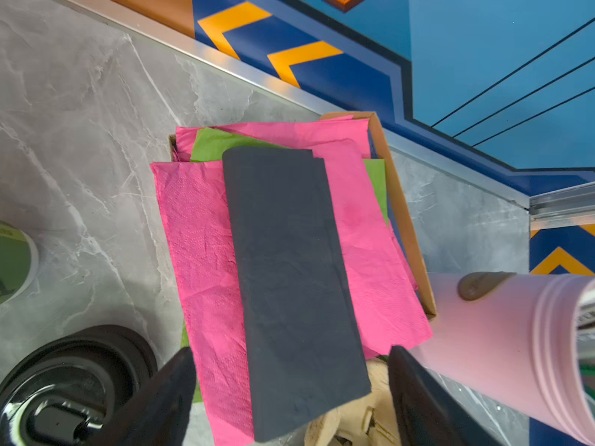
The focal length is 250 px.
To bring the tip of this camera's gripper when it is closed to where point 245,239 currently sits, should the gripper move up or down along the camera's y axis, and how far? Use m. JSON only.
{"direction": "up", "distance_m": 0.036}

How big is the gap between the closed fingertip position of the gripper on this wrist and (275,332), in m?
0.105

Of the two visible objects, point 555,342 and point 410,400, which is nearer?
point 410,400

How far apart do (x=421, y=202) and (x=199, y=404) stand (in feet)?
1.079

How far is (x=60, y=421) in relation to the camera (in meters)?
0.155

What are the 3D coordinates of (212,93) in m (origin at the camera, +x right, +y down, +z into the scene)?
(-0.094, -0.134, 0.270)

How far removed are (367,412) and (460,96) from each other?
33.6 cm

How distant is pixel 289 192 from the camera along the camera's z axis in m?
0.230

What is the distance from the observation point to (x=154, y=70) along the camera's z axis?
0.254m

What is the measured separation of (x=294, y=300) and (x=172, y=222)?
4.33 inches

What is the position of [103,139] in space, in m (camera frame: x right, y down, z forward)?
(-0.185, -0.074, 0.231)

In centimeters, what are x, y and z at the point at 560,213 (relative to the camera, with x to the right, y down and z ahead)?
(42.2, -1.5, 41.1)

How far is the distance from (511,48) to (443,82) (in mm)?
59

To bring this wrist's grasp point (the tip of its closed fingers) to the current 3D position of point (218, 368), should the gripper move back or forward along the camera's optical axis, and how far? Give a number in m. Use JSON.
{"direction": "forward", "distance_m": 0.080}

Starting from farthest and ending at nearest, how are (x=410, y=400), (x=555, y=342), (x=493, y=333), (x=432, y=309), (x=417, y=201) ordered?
(x=417, y=201)
(x=432, y=309)
(x=493, y=333)
(x=555, y=342)
(x=410, y=400)

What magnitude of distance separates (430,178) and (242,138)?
0.878 ft

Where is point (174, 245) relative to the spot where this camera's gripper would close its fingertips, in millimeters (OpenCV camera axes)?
(-84, -33, 79)

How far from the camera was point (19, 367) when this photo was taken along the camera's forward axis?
163 mm

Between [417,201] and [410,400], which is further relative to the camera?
[417,201]

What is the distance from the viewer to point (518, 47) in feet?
0.747

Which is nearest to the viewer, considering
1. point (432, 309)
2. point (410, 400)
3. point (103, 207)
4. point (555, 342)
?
point (410, 400)

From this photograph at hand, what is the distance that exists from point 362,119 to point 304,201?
0.111 meters

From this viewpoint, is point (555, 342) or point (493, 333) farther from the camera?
point (493, 333)

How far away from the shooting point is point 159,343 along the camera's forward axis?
0.222 metres

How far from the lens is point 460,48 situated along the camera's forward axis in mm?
240

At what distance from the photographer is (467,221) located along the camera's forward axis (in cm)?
36.2

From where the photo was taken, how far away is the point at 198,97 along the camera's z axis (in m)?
0.265
